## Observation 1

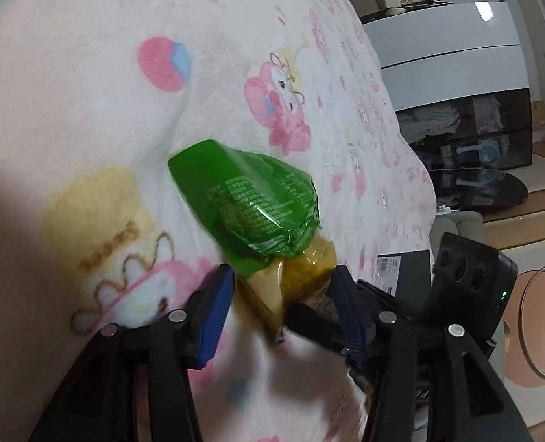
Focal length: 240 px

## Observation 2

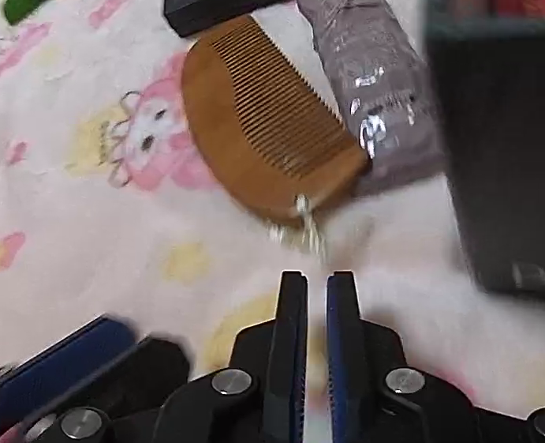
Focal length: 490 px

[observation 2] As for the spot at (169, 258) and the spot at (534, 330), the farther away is the spot at (169, 258).
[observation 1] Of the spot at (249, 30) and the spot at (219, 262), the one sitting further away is the spot at (249, 30).
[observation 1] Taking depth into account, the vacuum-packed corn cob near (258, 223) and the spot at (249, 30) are one hundred thirty-three millimetres apart.
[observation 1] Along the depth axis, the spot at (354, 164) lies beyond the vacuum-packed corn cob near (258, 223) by two hundred fifteen millimetres.
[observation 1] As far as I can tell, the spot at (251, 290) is one hundred six millimetres from the camera.
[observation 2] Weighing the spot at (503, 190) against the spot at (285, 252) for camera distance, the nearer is the spot at (503, 190).
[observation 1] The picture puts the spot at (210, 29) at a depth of ninety-four millimetres.
